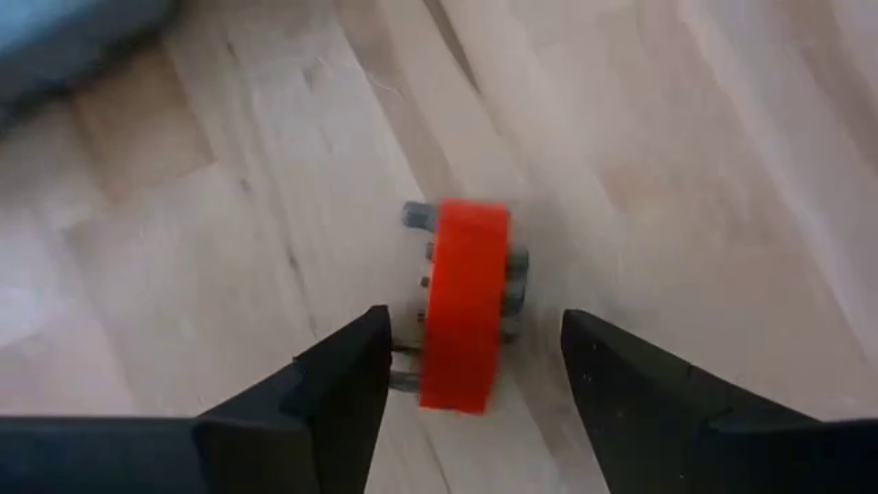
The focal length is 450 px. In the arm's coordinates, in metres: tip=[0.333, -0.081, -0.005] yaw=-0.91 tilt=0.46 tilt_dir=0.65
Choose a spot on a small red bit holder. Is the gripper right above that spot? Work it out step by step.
Small red bit holder: pixel (464, 305)
Where the gripper would land: (483, 328)
Gap right in the image ≈ -0.005 m
Gap up in the image ≈ 0.006 m
Image right, in the arm's axes = (cos(yaw), sin(yaw)) = (cos(-0.91), sin(-0.91)) = (0.614, -0.790)
Image up, in the arm's axes = (-sin(yaw), cos(yaw)) = (0.790, 0.614)
Move = gap right × image right + gap up × image up = -0.005 × (0.614, -0.790) + 0.006 × (0.790, 0.614) = (0.002, 0.008) m
Goal = tip + move = (0.333, -0.081) + (0.002, 0.008) = (0.335, -0.073) m
Distance to move = √(0.002² + 0.008²) = 0.008 m
Lined up (within 0.02 m)? 0.008 < 0.02, so yes
